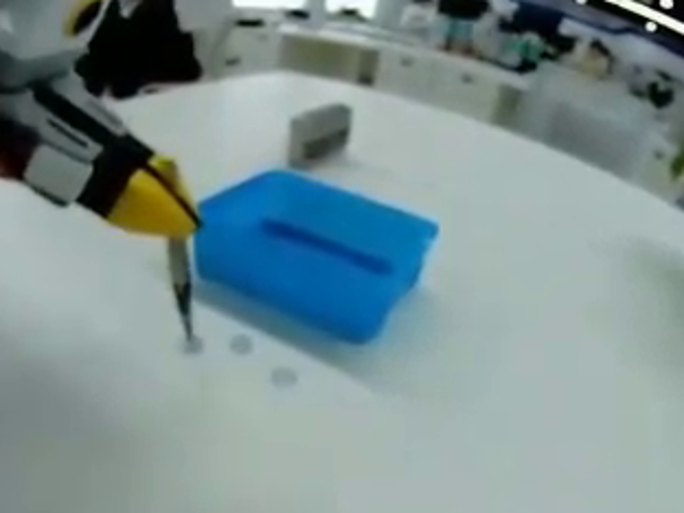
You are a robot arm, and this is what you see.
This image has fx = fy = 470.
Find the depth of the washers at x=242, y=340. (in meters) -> ~0.303 m
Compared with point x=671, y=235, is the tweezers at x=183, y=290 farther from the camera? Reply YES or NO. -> NO
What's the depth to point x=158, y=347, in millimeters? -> ~286 mm
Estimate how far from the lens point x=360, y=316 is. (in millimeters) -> ~304 mm
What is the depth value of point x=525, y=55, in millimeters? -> ~4466 mm
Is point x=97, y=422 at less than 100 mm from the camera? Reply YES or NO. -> NO
